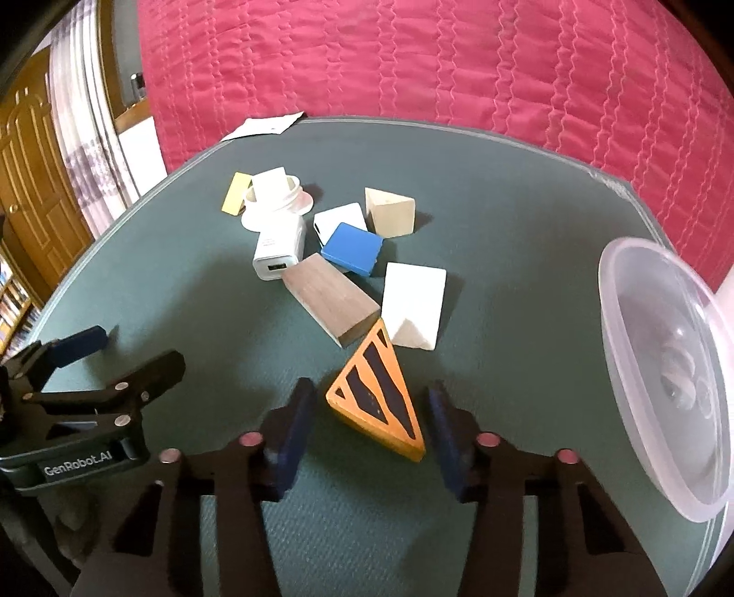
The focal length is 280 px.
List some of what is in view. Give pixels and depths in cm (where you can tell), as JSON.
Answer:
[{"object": "pale wooden wedge", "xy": [390, 210], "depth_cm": 18.1}, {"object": "grey-brown wooden block", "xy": [330, 302], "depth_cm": 14.8}, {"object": "white wedge", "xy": [415, 302], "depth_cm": 14.3}, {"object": "white charger", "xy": [277, 255], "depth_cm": 16.5}, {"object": "blue square block", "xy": [353, 248], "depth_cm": 16.3}, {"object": "clear plastic bowl", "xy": [665, 381]}]

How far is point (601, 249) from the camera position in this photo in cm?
19.2

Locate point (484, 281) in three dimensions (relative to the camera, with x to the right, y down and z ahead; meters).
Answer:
(0.074, -0.019, 0.170)

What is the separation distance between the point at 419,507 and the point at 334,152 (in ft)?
1.188

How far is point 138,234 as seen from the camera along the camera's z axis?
244 mm

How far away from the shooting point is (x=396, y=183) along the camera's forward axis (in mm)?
254

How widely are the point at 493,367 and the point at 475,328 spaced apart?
0.025 metres

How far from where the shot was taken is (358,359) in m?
0.109

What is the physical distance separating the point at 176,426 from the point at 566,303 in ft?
0.815

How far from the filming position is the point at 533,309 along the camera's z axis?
6.11 inches

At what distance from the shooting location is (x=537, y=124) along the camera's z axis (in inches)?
13.27

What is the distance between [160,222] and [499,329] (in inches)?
13.86

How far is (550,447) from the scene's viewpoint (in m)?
0.104

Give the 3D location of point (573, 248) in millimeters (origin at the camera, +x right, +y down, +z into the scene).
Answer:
(176, -54, 192)

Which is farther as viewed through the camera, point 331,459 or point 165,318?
point 165,318

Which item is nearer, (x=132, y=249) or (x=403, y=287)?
(x=403, y=287)

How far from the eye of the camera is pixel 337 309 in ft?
0.476

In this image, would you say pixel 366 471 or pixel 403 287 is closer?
pixel 366 471
